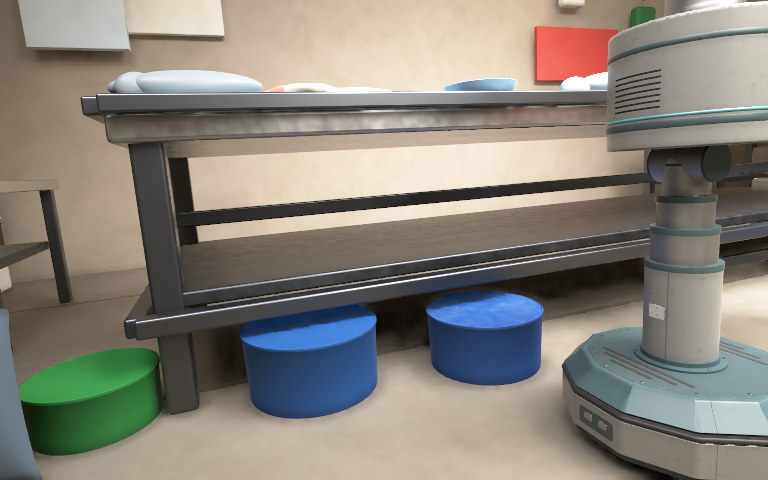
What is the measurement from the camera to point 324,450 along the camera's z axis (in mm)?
1174

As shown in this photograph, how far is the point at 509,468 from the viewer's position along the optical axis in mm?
1061

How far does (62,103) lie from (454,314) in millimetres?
3571

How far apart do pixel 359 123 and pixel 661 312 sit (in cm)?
98.5

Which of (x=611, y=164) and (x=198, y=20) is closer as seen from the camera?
(x=198, y=20)

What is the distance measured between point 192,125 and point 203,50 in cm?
293.9

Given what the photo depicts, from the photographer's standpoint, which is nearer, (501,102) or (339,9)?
(501,102)

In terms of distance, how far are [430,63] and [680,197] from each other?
12.472 feet

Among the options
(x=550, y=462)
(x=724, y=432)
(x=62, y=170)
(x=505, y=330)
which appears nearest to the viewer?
(x=724, y=432)

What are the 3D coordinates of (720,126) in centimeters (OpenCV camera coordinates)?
(65.7, -22.2, 88.6)

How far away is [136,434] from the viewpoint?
4.277 ft

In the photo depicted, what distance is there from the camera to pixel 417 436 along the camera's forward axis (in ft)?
3.96

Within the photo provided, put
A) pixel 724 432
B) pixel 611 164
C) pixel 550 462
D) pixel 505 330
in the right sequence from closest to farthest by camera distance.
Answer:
pixel 724 432 < pixel 550 462 < pixel 505 330 < pixel 611 164

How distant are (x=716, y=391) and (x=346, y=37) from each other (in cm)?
399.3

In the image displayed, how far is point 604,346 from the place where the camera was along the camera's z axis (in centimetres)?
121.9

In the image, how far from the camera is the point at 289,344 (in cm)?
132.7

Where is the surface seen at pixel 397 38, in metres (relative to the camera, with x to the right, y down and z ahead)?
(0.128, -1.913, 4.307)

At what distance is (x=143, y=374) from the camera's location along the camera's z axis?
4.343 ft

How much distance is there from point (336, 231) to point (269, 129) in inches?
45.44

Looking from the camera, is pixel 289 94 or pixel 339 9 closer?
pixel 289 94

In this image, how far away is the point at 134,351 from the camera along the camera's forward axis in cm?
151.3

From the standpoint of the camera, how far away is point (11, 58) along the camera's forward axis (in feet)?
10.96

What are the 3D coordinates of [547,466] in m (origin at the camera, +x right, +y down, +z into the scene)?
(0.382, 0.529, 1.060)
